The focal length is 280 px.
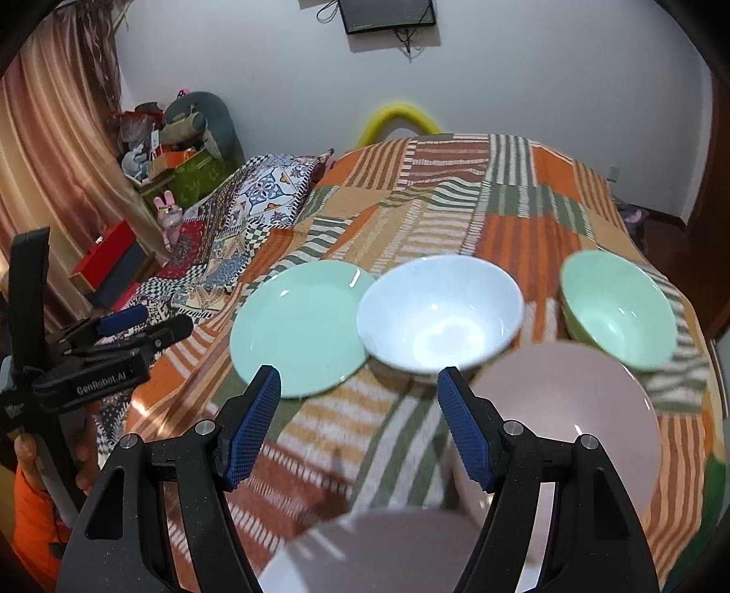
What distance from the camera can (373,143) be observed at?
49.82 inches

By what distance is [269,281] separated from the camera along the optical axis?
0.358m

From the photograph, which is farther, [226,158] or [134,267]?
[226,158]

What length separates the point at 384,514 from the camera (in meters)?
0.141

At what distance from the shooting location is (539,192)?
1.250 feet

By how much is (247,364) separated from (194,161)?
1.374 metres

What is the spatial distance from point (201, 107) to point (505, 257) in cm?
161.8

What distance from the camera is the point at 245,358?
0.952 feet

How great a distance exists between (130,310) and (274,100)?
1441 mm

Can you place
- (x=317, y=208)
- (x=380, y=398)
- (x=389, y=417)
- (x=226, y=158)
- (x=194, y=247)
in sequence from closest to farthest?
(x=389, y=417)
(x=380, y=398)
(x=317, y=208)
(x=194, y=247)
(x=226, y=158)

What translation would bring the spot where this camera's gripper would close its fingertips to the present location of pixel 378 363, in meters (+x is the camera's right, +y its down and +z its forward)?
(0.018, 0.020, 0.131)

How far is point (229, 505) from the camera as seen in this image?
0.610 ft

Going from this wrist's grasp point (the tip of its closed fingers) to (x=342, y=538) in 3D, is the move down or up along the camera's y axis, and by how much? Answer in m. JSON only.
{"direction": "down", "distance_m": 0.116}

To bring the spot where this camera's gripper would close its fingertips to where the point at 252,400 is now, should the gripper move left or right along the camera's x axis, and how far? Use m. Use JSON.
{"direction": "left", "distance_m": 0.037}

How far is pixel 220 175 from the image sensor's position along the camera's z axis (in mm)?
1316

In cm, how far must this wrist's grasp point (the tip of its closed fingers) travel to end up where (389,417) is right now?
9.8

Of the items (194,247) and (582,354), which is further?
(194,247)

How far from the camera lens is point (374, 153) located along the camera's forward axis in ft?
2.101

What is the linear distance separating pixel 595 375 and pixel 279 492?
26.1 cm

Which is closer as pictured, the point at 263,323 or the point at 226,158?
the point at 263,323

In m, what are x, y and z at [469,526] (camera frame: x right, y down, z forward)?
(0.069, 0.138, 0.123)

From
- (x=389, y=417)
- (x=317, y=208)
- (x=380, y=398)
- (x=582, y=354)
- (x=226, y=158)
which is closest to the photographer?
(x=582, y=354)

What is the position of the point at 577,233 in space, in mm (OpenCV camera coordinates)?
(323, -103, 312)

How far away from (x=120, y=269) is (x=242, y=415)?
100.6 cm

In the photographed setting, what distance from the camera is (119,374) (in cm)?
11.3

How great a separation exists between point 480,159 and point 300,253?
42.2 cm

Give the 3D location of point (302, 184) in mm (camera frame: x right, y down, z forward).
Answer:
(-136, -294, 647)
